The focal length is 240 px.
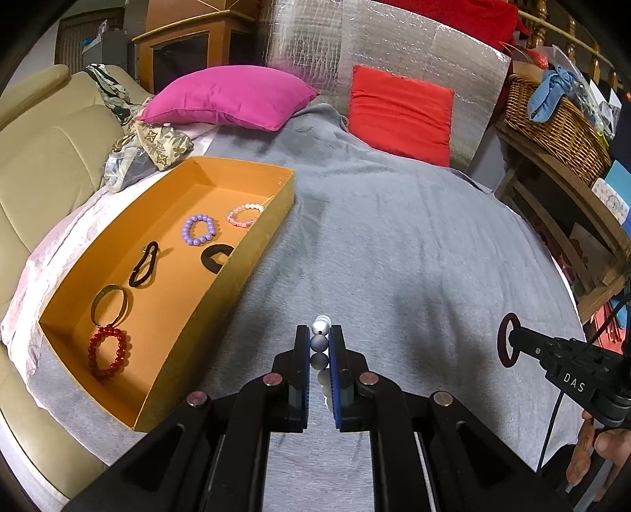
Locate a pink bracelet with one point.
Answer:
[245,215]

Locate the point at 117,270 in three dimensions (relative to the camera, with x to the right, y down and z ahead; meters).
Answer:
(-0.270, -0.001, 0.251)

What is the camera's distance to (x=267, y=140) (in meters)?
0.50

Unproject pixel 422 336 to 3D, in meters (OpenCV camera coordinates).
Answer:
(0.121, 0.074, 0.249)

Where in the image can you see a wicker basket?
(560, 118)

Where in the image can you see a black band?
(216,256)

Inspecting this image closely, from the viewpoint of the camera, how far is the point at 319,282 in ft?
0.95

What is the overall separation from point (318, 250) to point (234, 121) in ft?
1.11

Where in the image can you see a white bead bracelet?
(320, 343)

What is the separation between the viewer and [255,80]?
0.41 meters

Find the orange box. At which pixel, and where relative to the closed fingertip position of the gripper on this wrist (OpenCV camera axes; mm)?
[260, 240], offset (-62, -70, 144)

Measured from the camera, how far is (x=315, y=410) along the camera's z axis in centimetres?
19.2

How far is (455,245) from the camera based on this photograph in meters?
0.37

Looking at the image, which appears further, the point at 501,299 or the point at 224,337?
the point at 501,299

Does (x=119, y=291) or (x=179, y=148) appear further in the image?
(x=179, y=148)

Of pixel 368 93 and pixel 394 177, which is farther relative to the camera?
pixel 368 93

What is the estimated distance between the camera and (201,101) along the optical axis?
378 millimetres

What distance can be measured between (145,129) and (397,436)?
726mm

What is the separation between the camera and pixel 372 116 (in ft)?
2.26

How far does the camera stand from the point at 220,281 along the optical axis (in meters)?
0.21

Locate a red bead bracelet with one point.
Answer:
(109,353)

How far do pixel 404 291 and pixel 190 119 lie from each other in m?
0.58

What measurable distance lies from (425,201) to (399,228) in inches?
5.74
